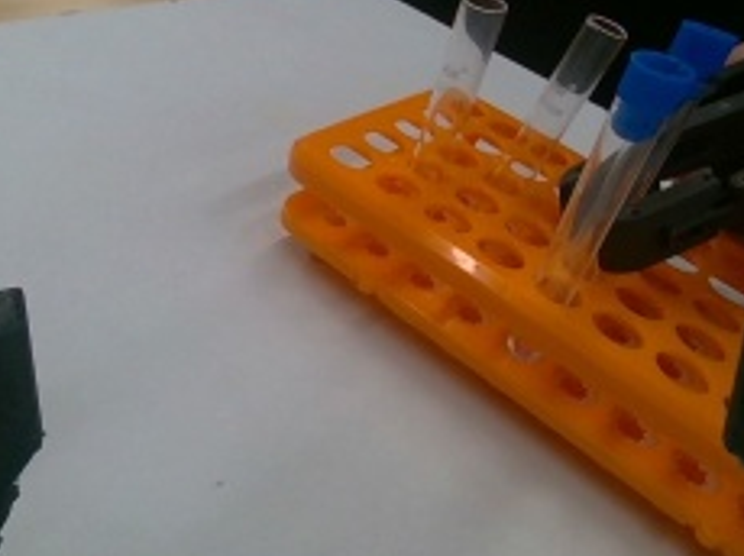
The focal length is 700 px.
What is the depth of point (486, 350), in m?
0.25
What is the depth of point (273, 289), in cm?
27.4
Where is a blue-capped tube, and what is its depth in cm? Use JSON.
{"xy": [658, 85], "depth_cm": 17.8}
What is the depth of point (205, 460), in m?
0.21
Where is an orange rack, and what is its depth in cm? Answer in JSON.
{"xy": [428, 224], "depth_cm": 24.4}
